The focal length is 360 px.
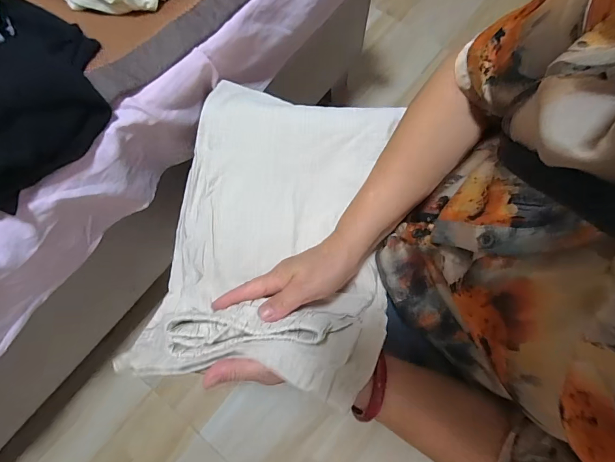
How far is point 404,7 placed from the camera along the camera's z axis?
109.5 centimetres

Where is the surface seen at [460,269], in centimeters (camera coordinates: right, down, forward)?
(12.3, 3.1, 29.2)

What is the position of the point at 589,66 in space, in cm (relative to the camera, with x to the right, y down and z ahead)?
(14.2, -8.3, 18.2)

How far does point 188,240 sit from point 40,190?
173 millimetres

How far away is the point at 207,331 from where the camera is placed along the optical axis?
0.35 metres

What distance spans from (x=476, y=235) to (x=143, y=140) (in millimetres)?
414

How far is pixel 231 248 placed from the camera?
0.43 m

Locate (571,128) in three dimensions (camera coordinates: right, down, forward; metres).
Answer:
(0.146, -0.056, 0.201)

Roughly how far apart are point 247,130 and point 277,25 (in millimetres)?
192

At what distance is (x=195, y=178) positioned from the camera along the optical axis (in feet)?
1.48

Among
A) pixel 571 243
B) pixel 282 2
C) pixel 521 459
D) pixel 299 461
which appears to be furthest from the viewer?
pixel 299 461

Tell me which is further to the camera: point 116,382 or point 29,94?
point 116,382

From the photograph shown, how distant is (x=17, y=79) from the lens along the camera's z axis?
409mm

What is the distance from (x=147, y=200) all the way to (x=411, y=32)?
936mm

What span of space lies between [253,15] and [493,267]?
449mm

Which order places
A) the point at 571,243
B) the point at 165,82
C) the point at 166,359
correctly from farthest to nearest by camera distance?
the point at 165,82
the point at 166,359
the point at 571,243

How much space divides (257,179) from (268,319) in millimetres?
176

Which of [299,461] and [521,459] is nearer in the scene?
[521,459]

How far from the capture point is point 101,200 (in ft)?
1.55

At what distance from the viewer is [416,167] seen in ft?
1.19

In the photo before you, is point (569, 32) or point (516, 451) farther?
point (516, 451)

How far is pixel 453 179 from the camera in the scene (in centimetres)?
37.1

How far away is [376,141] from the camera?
442 mm
